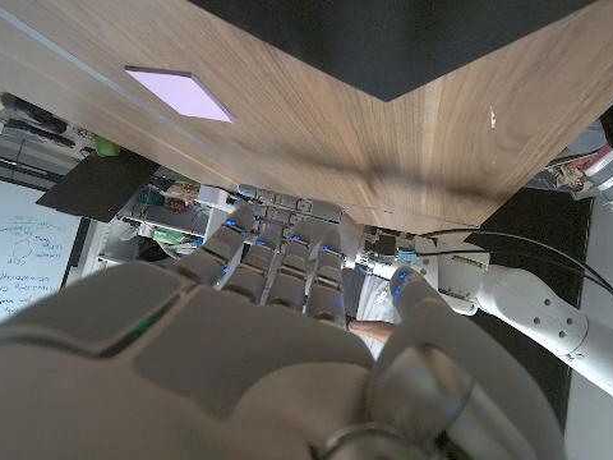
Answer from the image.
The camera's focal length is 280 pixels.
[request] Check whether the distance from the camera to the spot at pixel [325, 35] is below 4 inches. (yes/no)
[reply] no
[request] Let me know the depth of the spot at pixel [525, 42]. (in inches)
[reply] 5.5 inches
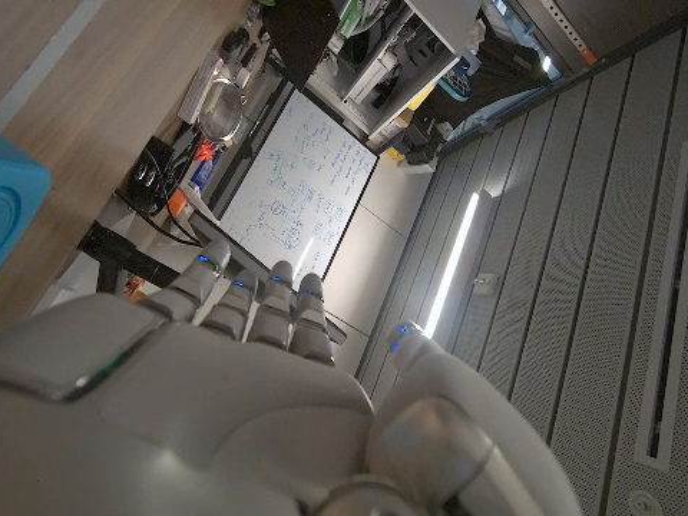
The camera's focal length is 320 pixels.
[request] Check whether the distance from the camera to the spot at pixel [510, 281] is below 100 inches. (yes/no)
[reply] yes
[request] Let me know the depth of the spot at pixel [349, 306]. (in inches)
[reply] 95.6 inches
